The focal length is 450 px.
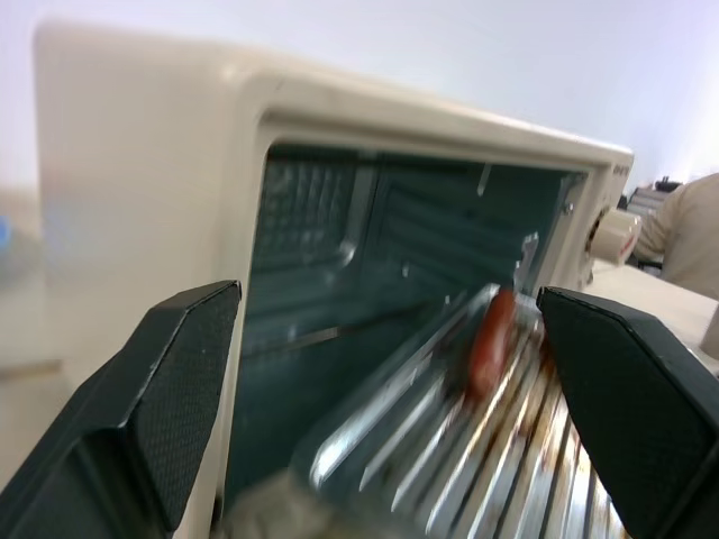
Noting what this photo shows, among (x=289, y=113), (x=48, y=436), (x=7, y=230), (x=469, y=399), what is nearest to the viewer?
(x=48, y=436)

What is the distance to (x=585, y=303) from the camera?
0.285ft

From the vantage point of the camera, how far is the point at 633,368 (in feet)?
0.23

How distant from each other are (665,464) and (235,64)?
114 millimetres

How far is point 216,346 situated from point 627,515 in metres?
0.08

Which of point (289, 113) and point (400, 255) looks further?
point (400, 255)

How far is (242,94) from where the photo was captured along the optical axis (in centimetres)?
10.4

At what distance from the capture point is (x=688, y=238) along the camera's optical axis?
38.20 inches

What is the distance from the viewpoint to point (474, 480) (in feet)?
0.65

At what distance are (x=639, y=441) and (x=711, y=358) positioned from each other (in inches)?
22.40

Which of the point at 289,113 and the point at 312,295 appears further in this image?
the point at 312,295

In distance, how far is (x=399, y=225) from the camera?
424 mm

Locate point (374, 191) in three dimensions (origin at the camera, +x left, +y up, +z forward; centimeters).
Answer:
(-1.4, 7.5, 41.7)

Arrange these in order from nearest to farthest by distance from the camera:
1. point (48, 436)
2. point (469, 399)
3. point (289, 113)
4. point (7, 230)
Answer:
point (48, 436)
point (289, 113)
point (469, 399)
point (7, 230)

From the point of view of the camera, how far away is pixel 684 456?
0.06 m

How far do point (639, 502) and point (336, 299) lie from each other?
328 mm

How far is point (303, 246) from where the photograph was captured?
39.6 cm

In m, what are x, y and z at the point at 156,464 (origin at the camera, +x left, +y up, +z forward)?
(0.029, -0.028, 0.062)

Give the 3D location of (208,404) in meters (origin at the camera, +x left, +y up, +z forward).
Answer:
(0.028, -0.025, 0.082)

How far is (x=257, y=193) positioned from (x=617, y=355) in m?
0.09

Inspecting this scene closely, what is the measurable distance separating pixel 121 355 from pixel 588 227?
323 mm

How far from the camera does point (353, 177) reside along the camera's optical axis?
15.79 inches

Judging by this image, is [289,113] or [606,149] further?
[606,149]
